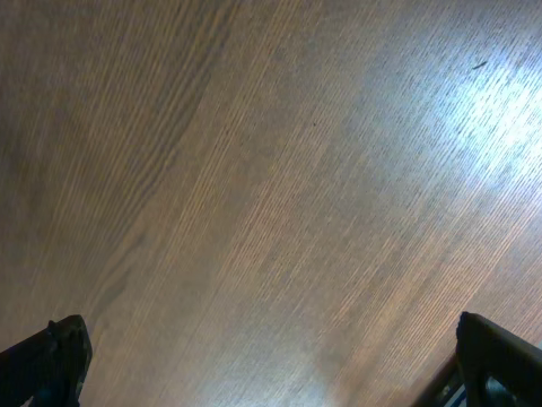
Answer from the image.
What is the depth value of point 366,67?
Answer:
260 mm
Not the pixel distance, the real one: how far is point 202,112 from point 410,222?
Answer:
187 mm
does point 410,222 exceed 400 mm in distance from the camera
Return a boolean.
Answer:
False
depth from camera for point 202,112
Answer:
267 mm
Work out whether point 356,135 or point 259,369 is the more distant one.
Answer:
Point 259,369
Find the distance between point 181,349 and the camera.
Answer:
340 mm
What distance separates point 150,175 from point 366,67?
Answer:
179 mm
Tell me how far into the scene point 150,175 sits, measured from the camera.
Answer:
282 mm
